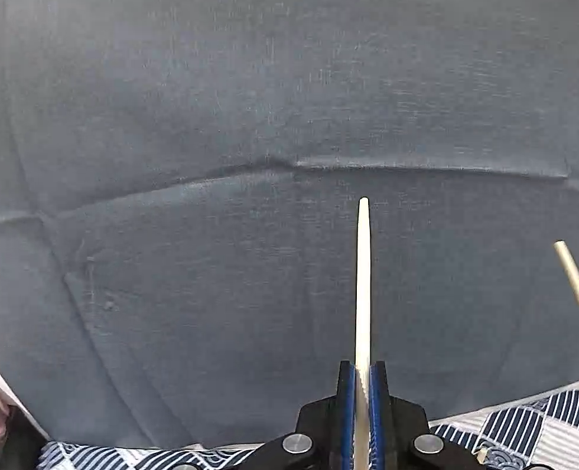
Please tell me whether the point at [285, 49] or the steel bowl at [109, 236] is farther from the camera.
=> No steel bowl in this image.
Compute the depth of the blue-and-white patterned tablecloth at [567, 447] in camera coordinates. I need it in cm. Number only.
=> 29.7
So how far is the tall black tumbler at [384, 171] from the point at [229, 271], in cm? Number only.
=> Not in view.
